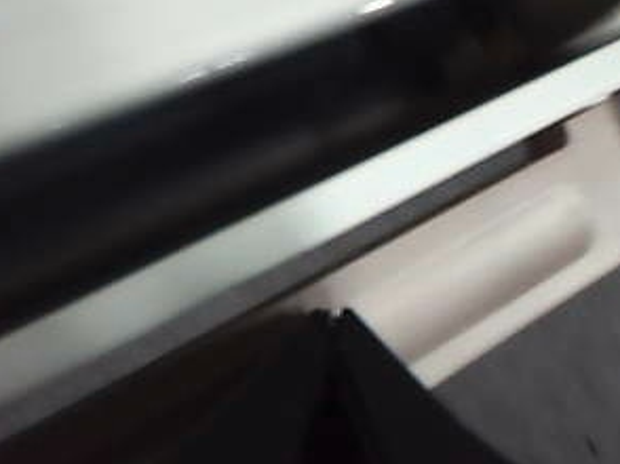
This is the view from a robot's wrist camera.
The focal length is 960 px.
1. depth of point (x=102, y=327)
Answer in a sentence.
The distance from the camera to point (x=102, y=327) is 12.4 cm.
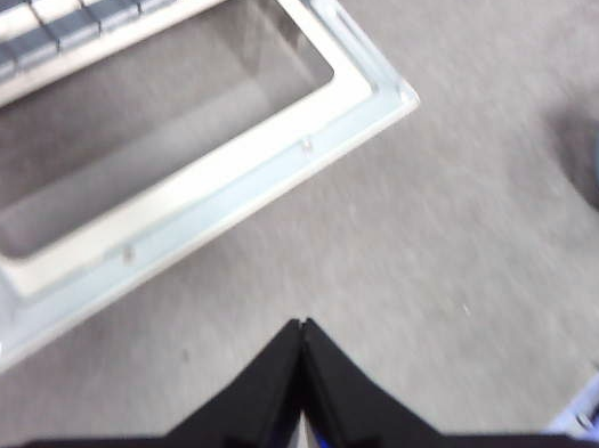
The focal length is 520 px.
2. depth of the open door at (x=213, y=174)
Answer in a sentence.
The distance from the camera to the open door at (x=213, y=174) is 29.9 cm.
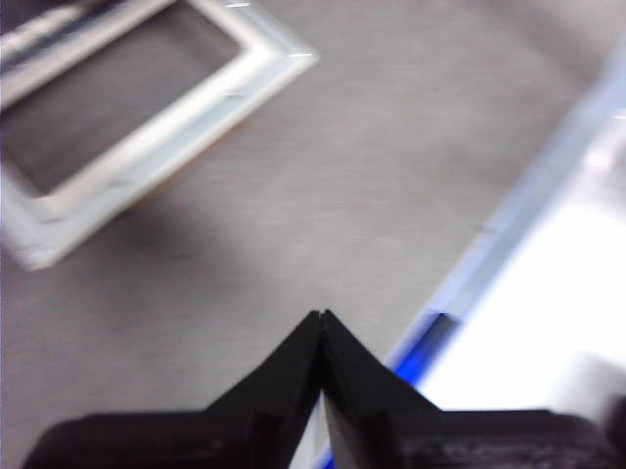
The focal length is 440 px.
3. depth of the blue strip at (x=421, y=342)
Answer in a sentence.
The distance from the camera to the blue strip at (x=421, y=342) is 37.1 cm.
